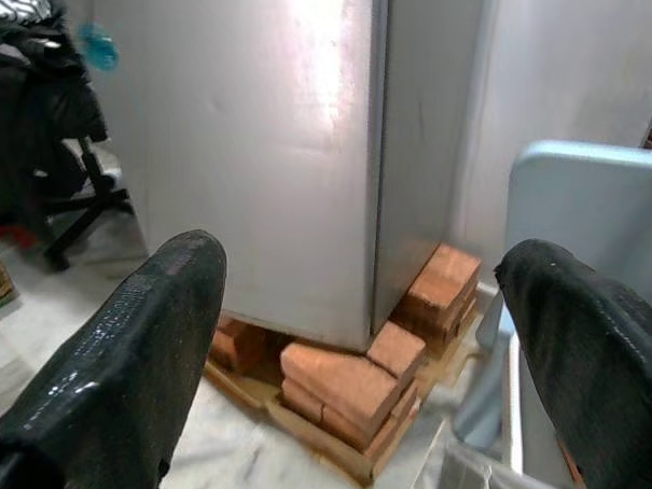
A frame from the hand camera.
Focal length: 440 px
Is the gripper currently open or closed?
The gripper is open, with its two fingers spread apart.

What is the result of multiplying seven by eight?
Fifty-six.

Of the spot at pixel [72, 32] and the spot located at [372, 154], which lies nearer to the camera?
the spot located at [372, 154]

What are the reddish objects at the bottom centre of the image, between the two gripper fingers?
They are bricks.

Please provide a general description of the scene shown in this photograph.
A tall grey appliance or cabinet stands raised on stacks of reddish bricks above a pale floor. A black wheeled chair with dark fabric on it is at the left, and a light blue plastic object is at the right. Two black gripper fingers extend into the foreground.

